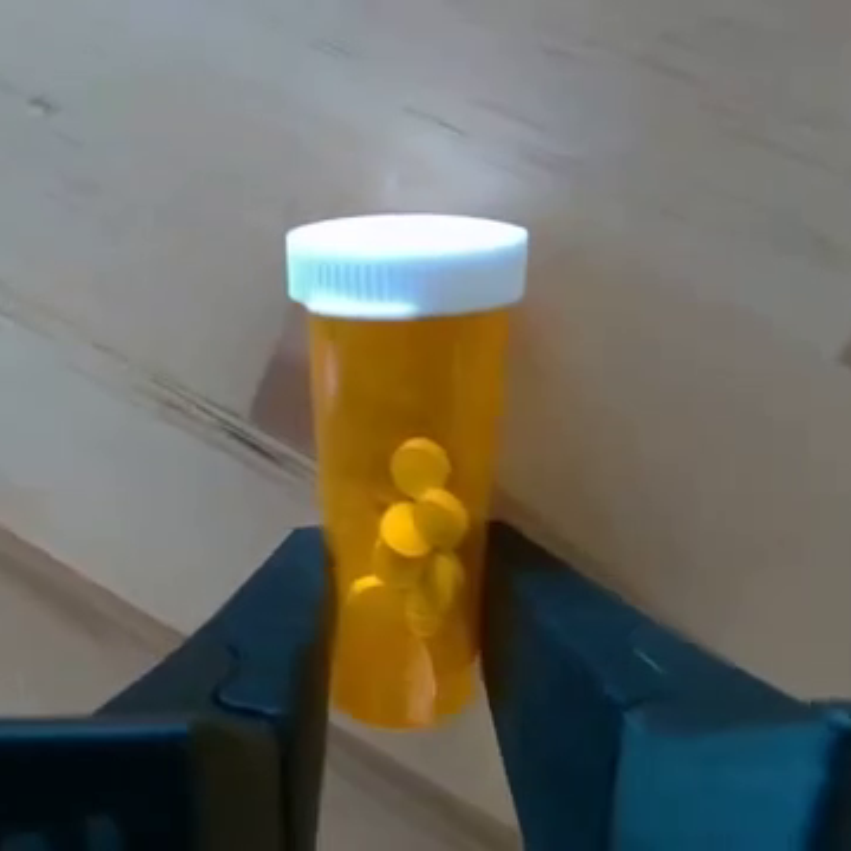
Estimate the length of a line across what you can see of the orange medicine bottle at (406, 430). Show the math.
Physical span ≈ 6.2 cm
Endpoints: (406, 216), (406, 726)
Apparent span = 726 - 216 = 510 px
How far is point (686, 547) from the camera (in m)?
0.096
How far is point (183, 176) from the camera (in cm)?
9.8
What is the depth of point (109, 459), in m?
0.118
